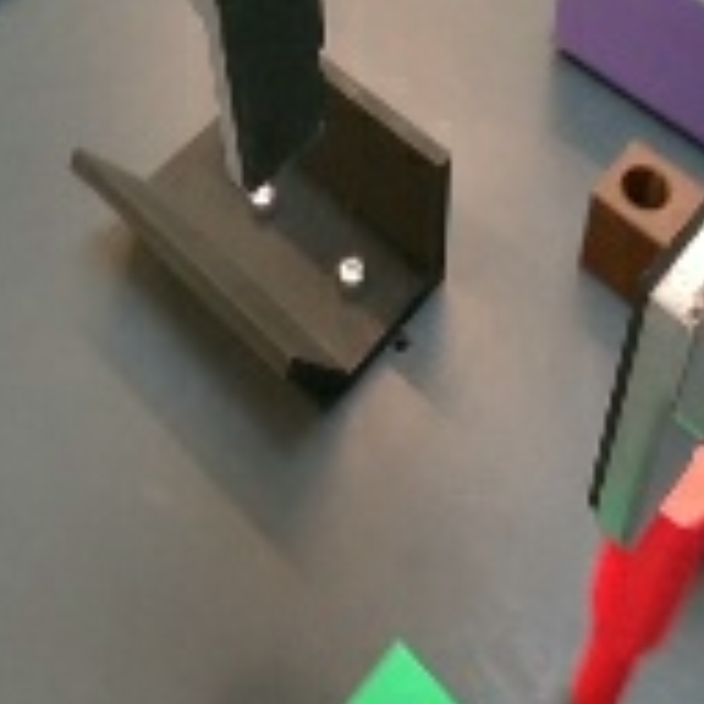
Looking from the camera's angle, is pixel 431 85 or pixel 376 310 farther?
pixel 431 85

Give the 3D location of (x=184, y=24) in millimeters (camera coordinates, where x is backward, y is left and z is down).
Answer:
(-442, 82, -120)

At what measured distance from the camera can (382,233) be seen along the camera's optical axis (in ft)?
1.172

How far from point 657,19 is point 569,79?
50mm

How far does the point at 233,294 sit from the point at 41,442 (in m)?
0.085

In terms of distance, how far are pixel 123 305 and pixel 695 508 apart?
0.243 meters

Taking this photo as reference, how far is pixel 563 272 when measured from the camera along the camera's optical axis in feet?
1.156

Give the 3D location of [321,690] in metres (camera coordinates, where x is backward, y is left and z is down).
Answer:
(-0.271, 0.010, 0.082)

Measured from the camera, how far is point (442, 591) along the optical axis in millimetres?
286

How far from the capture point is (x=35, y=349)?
346 mm

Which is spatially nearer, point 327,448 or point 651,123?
point 327,448

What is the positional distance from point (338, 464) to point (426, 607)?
54 millimetres

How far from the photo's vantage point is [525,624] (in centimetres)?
27.9

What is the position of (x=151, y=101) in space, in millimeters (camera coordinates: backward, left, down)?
(-415, 93, -86)

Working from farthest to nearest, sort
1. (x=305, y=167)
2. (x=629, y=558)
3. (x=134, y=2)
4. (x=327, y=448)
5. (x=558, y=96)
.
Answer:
(x=134, y=2) → (x=558, y=96) → (x=305, y=167) → (x=327, y=448) → (x=629, y=558)

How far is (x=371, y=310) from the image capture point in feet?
1.109

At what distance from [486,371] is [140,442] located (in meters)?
0.132

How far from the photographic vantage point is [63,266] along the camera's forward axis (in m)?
0.367

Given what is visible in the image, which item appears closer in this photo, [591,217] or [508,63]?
[591,217]

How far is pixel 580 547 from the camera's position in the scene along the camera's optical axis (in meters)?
0.292

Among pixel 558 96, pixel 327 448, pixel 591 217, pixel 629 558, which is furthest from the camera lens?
pixel 558 96

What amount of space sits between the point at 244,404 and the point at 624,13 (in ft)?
0.689

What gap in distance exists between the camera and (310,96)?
0.594 ft
